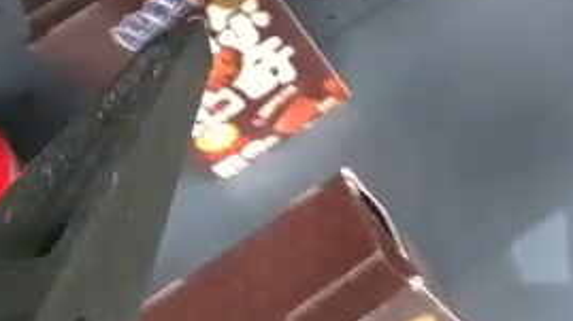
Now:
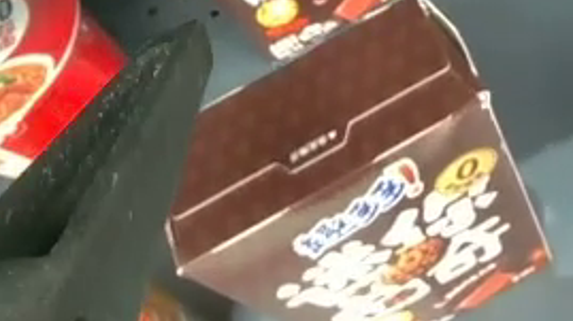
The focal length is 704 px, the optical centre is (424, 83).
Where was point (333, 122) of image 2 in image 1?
[272, 317]
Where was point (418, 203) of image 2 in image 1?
out of view
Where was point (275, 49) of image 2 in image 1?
[218, 169]
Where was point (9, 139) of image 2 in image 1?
out of view
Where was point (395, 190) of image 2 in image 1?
out of view
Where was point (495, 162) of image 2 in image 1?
out of view
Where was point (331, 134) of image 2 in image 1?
out of view
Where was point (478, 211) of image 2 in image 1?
out of view
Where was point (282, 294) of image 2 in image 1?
out of view
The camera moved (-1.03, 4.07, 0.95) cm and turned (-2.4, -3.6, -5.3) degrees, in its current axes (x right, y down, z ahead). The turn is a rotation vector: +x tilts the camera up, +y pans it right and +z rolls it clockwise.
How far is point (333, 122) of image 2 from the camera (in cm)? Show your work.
In image 1: (272, 317)
Lens distortion: small
Corrected for the turn = (272, 317) rotated by (2.4, 3.6, 5.3) degrees = (300, 270)
Parallax in y = 270 - 122 = 148 px
Pixels from centre = 270 - 83 = 187 px
Depth = (focal length × move down - pixels from centre × move ahead) / parallax = (704 × 4.07 - 187 × 0.95) / 148 = (2865.28 - 177.65) / 148 = 2687.63 / 148 = 18.2 cm
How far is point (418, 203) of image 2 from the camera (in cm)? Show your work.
In image 1: out of view, so can't triangulate
Depth ≈ 20.0 cm
